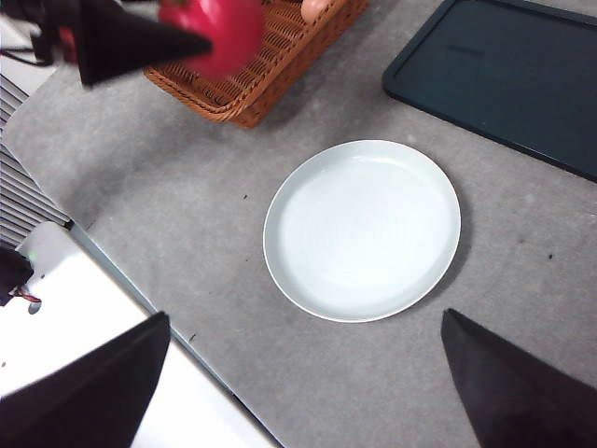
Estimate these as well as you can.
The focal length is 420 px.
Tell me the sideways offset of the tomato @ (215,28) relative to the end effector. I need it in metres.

0.062 m to the left to line up with the tomato @ (215,28).

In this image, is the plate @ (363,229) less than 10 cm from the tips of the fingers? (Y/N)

N

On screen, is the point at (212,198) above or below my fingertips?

In the photo, the point at (212,198) is above the fingertips.

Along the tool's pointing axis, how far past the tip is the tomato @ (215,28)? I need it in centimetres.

21.6 cm along the approach axis.

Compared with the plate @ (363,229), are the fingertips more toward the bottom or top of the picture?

The fingertips are nearer the bottom of the picture than the plate @ (363,229).

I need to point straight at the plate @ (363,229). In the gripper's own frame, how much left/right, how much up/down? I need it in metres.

Aligning the claw with the plate @ (363,229) in the gripper frame takes 0.055 m to the right and 0.079 m down.

